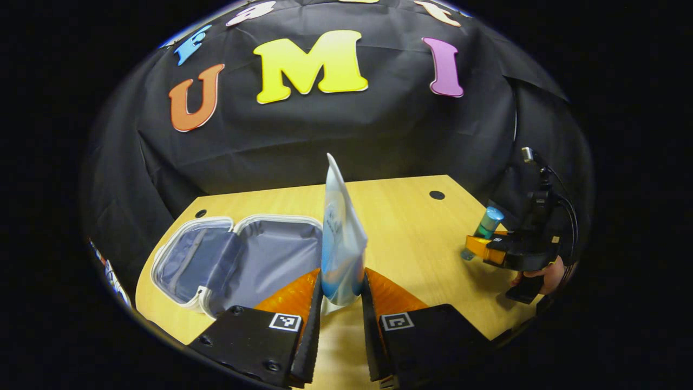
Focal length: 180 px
The depth at the surface at <410, 85> is 41.3 cm.
The depth gap between the wooden table located at <412, 227> and the farther surface at <229, 153> is 9.7 cm.
The z-distance from the camera to the small suitcase located at <237, 260> is 28.3 cm.
In the real scene, the small suitcase located at <237, 260> and the wooden table located at <412, 227> are separated by 40.9 cm, point to point.
In this image, the depth of the surface at <310, 252> is roughly 33.5 cm.
